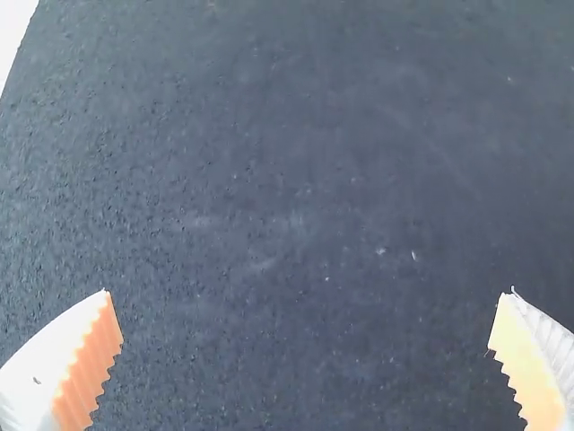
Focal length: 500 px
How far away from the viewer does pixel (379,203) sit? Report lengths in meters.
~0.298 m
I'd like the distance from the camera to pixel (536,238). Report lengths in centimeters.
~29.7 cm
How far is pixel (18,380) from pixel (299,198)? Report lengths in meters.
~0.223 m
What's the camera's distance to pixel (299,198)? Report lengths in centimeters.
~29.5 cm
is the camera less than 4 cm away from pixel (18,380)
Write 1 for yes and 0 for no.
0
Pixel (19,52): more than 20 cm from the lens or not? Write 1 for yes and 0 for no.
1
